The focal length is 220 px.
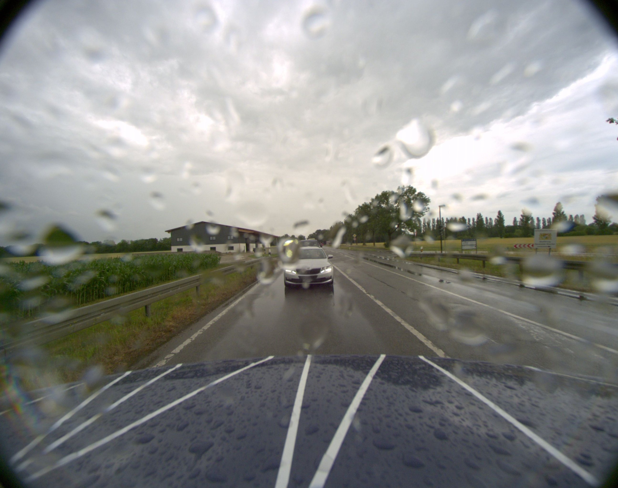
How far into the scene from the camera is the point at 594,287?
23.3 feet

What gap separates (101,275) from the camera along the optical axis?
11458 mm

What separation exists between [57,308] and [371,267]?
49.7ft

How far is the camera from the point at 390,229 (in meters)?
46.4

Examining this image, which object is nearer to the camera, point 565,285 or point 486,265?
point 565,285

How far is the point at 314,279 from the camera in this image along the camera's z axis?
289 inches

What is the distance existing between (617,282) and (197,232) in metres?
78.6

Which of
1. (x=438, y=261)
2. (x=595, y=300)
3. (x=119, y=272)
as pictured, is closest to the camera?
(x=595, y=300)

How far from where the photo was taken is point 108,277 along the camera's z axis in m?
12.7

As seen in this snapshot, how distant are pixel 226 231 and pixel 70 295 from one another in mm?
63385

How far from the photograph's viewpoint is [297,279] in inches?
280

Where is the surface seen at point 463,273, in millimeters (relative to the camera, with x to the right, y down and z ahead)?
(7799, 1360, 11013)

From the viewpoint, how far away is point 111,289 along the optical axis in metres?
11.3

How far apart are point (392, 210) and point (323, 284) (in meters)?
39.9

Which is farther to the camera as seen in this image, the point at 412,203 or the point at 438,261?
the point at 412,203

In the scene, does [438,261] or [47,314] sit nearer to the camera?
[47,314]

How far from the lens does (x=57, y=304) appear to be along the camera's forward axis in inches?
355

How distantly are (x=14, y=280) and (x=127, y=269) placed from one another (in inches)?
192

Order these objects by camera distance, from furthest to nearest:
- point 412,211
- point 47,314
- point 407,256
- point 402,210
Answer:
point 402,210, point 412,211, point 407,256, point 47,314

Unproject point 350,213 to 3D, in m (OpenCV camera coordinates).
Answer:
(14.43, -11.86, 77.98)

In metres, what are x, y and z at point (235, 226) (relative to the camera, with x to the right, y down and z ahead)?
(-24.13, -6.27, 70.22)

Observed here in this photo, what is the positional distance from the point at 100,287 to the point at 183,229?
67312 mm

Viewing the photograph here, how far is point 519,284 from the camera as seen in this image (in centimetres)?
794
